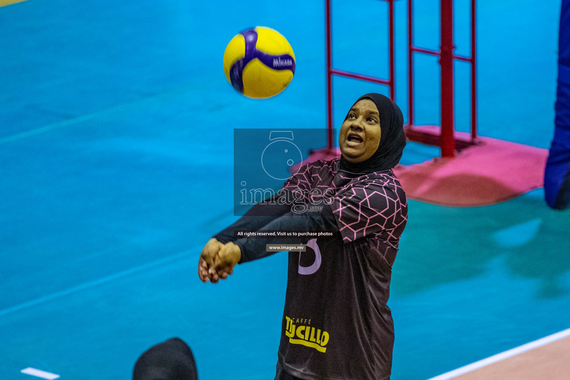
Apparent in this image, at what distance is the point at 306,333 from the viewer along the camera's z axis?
23.8ft

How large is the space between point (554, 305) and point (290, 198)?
20.8 feet

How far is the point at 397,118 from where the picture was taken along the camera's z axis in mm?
7152

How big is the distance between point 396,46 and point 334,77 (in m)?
2.13

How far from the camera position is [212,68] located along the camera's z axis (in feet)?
86.0

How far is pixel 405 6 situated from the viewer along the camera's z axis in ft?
102

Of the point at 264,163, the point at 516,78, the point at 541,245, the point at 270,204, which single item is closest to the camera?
the point at 270,204

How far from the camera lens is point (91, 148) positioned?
20.5m

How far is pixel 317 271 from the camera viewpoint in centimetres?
711

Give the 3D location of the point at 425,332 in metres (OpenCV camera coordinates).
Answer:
(1.07, 1.09, 12.46)

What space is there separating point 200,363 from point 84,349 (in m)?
1.03

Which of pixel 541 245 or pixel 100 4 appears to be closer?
pixel 541 245

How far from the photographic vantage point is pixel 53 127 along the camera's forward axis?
22281 mm

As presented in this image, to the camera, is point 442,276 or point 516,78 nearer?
point 442,276

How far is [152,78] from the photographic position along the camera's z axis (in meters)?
25.3

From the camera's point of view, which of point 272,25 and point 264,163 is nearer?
point 264,163

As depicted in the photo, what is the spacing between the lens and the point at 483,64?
2517 centimetres

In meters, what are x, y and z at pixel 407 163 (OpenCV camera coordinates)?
(1.36, -0.29, 18.23)

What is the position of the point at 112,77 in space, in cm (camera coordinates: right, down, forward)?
(-271, -177, 2566)

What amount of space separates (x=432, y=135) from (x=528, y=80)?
5.06 metres

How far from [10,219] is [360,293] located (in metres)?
10.6

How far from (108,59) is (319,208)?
822 inches

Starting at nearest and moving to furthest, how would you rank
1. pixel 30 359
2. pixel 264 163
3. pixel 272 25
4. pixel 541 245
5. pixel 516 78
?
pixel 30 359 → pixel 541 245 → pixel 264 163 → pixel 516 78 → pixel 272 25
